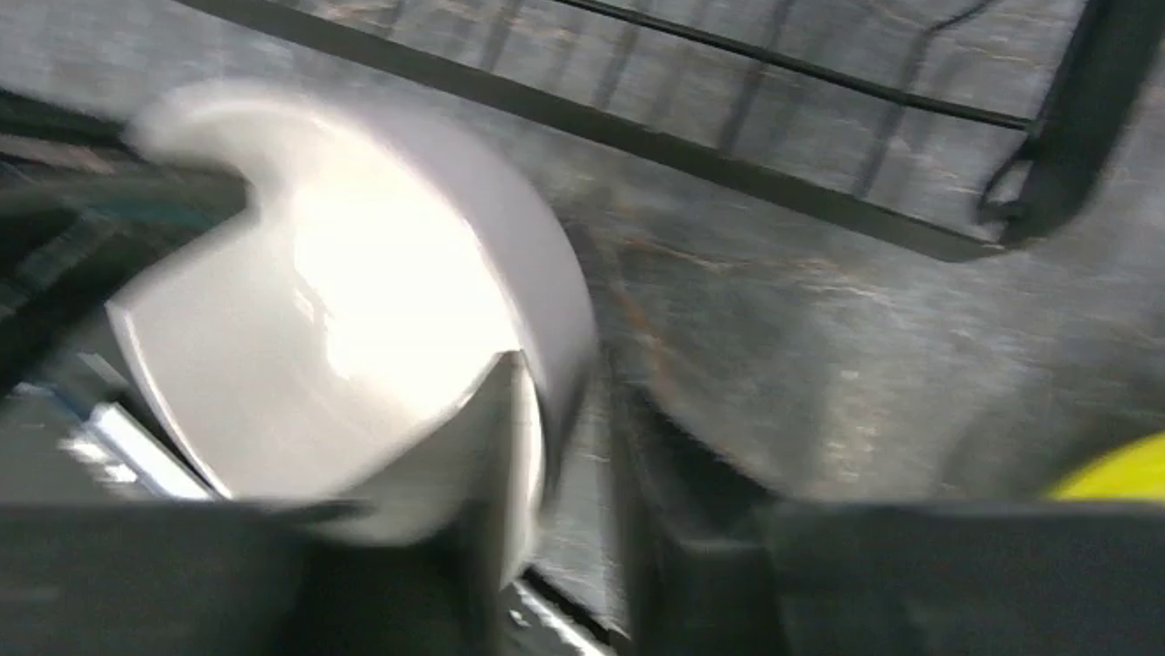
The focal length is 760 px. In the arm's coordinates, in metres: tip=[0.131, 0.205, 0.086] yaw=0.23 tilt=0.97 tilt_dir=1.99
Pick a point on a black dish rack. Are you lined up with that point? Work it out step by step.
Black dish rack: at (550, 39)
Where the gripper would land, going straight down: (637, 352)
Error right in the picture ≈ -0.027 m
Error up in the picture ≈ 0.097 m
Picture right, in the arm's axes = (cos(yaw), sin(yaw)) = (cos(0.23), sin(0.23)) = (0.974, 0.228)
Picture up, in the arm's axes = (-sin(yaw), cos(yaw)) = (-0.228, 0.974)
Move = error right × picture right + error up × picture up = -0.027 × (0.974, 0.228) + 0.097 × (-0.228, 0.974) = (-0.048, 0.088) m
Target = tip + move = (0.131, 0.205) + (-0.048, 0.088) = (0.083, 0.293) m
Distance to move = √((-0.048)² + 0.088²) = 0.100 m
Lined up (within 0.02 m)? 0.100 ≥ 0.02, so no
